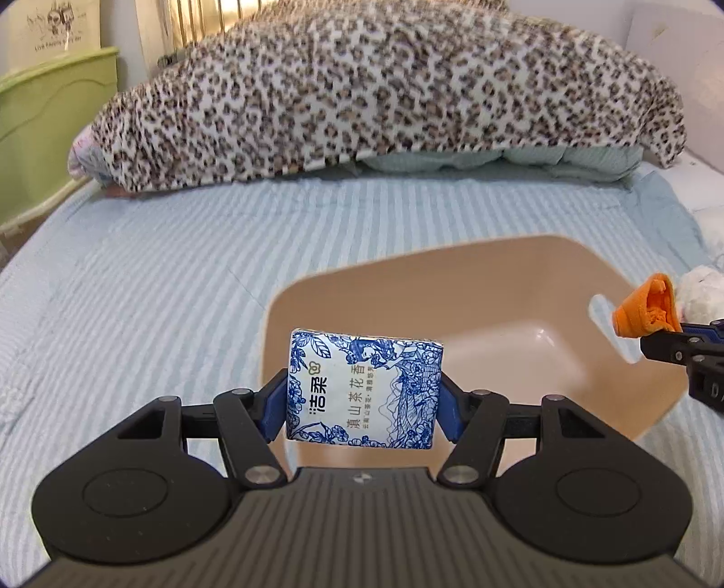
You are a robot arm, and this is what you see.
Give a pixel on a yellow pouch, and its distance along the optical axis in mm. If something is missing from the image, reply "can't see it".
can't see it
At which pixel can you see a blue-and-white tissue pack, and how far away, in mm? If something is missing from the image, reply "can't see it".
(364, 388), 122 millimetres
